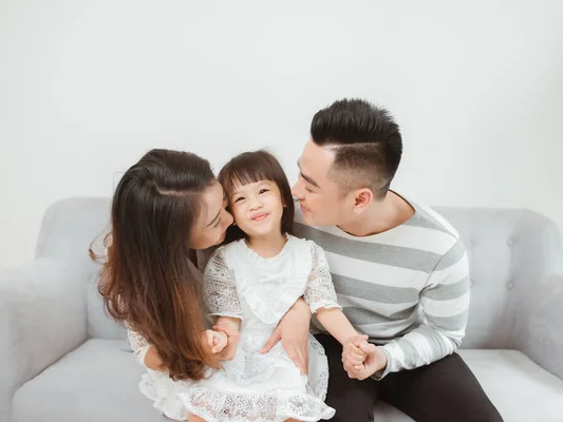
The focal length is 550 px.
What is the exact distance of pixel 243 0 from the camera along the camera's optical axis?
2149 millimetres

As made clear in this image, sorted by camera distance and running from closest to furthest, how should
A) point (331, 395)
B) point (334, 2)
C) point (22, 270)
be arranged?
1. point (331, 395)
2. point (22, 270)
3. point (334, 2)

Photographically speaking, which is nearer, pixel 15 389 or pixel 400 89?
pixel 15 389

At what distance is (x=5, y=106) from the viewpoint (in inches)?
89.7

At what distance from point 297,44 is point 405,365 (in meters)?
1.29

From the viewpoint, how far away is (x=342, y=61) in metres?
2.18

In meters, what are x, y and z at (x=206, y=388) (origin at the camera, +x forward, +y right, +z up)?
(1.35, -0.18, -0.43)

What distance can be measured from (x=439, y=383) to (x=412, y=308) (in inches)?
10.5

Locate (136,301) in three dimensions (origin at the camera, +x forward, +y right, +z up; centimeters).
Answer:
(135, -35, -22)

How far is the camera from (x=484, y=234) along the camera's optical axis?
2.02 m

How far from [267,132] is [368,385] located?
1087mm

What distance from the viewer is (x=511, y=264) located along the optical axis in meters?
2.02

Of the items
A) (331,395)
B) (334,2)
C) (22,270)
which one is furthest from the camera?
(334,2)

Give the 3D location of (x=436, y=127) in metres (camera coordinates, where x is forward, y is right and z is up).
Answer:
(2.22, 0.63, 0.34)

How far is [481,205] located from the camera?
231 cm

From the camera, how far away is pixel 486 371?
1.75 m

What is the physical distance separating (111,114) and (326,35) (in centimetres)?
91

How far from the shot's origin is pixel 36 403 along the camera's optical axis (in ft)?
4.94

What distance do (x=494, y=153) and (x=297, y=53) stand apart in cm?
91

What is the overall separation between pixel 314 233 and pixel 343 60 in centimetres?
81

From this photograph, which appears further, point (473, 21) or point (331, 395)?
point (473, 21)

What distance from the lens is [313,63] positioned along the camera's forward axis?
2179mm

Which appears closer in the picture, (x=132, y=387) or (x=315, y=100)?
(x=132, y=387)
